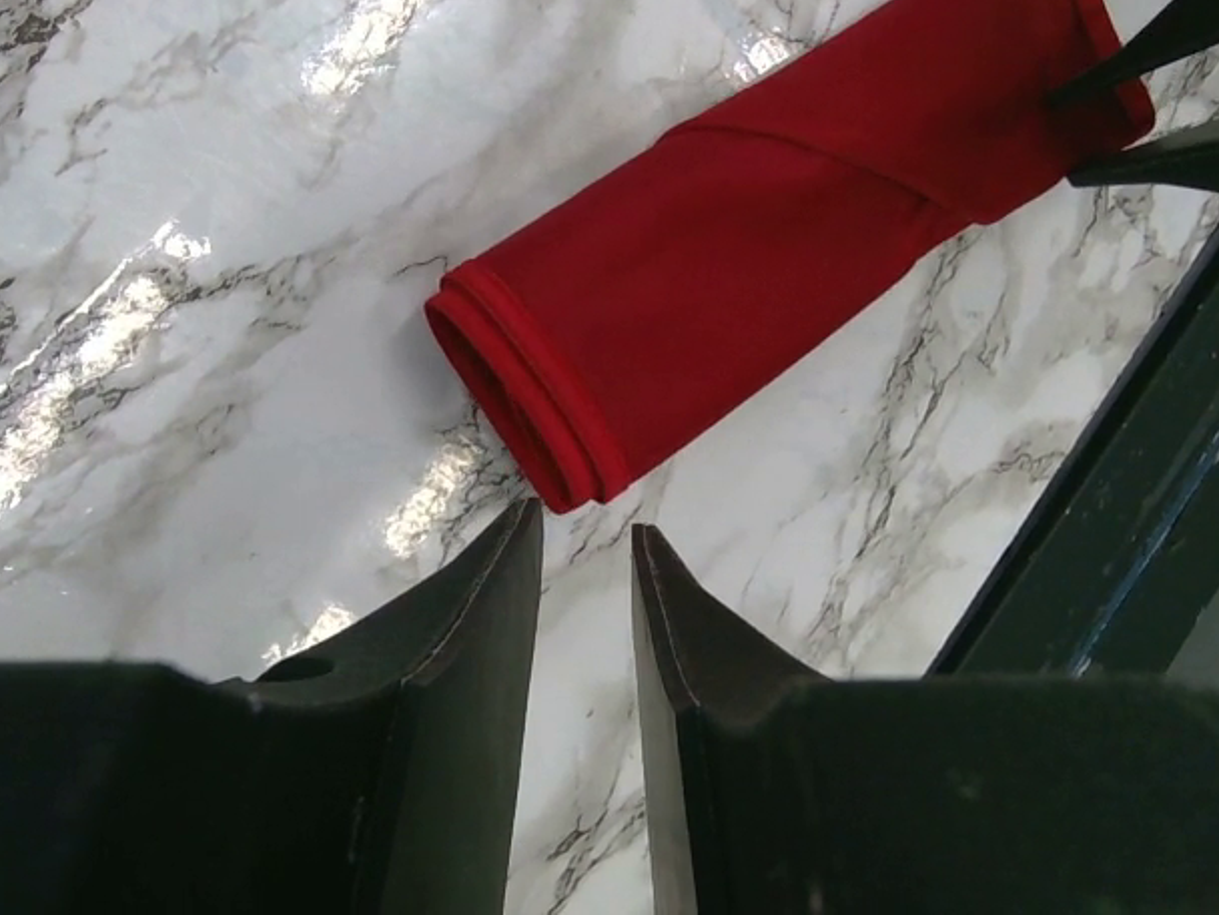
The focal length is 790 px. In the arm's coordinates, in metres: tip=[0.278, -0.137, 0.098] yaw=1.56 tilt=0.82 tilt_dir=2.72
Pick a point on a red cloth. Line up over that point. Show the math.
Red cloth: at (638, 312)
Spot straight below the gripper: (474, 470)
Offset right in the picture ≈ 0.038 m
Offset up in the picture ≈ 0.044 m
Picture right, in the arm's axes = (cos(yaw), sin(yaw)) = (cos(1.56), sin(1.56)) = (0.011, 1.000)
Picture up, in the arm's axes = (-sin(yaw), cos(yaw)) = (-1.000, 0.011)
Move = offset right × picture right + offset up × picture up = 0.038 × (0.011, 1.000) + 0.044 × (-1.000, 0.011) = (-0.044, 0.038) m
New position = tip + move = (0.278, -0.137) + (-0.044, 0.038) = (0.234, -0.099) m
Distance to move = √((-0.044)² + 0.038²) = 0.058 m
Lined up before the move (within 0.02 m)? 0.058 ≥ 0.02, so no
